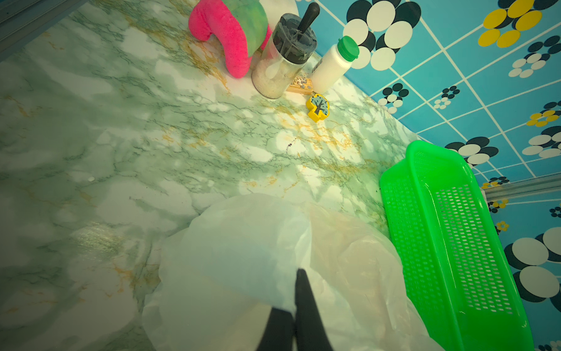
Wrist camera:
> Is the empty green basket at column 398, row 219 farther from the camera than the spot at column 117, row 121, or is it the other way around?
The empty green basket at column 398, row 219
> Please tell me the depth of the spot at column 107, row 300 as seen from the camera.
20.6 cm
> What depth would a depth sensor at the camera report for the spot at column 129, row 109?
25.7 cm
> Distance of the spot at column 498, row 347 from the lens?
40.0 cm
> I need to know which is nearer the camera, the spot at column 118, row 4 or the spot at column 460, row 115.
The spot at column 118, row 4
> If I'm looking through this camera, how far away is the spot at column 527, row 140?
55.8 cm
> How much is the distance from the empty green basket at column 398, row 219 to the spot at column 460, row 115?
39.9 cm
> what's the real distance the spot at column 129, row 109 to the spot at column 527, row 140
94.4 cm
